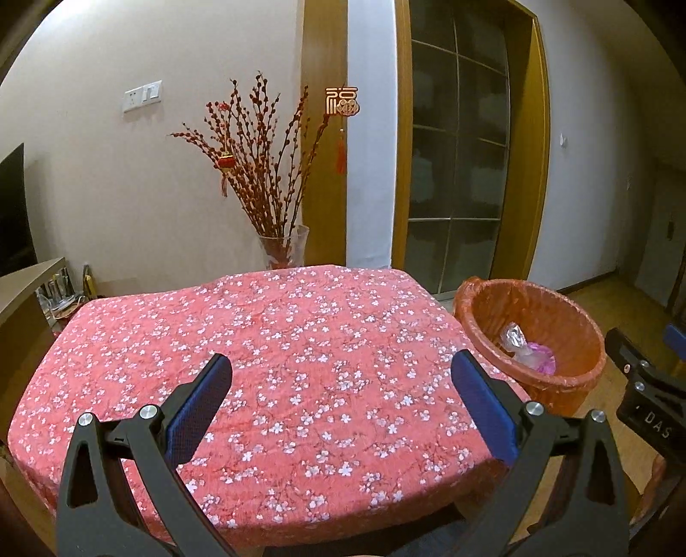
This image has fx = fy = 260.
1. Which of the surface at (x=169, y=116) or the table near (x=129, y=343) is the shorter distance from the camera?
The table near (x=129, y=343), it seems.
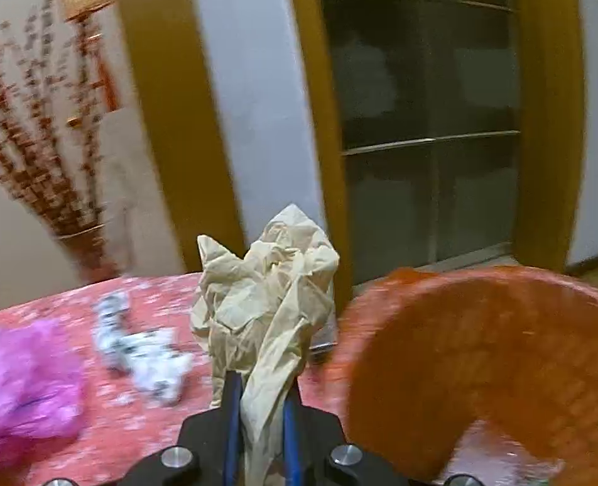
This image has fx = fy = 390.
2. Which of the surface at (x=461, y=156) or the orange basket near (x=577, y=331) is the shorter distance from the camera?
The orange basket near (x=577, y=331), it seems.
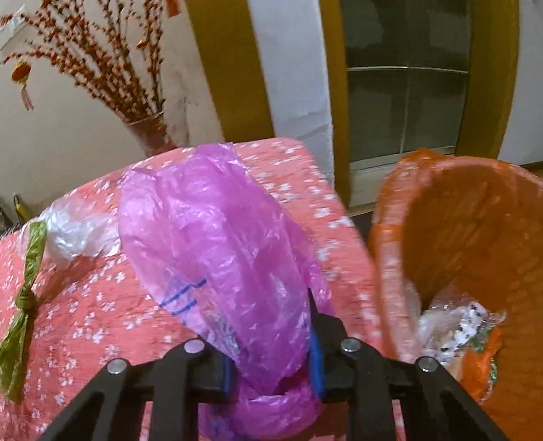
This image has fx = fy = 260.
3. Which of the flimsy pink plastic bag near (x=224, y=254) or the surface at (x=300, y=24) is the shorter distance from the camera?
The flimsy pink plastic bag near (x=224, y=254), it seems.
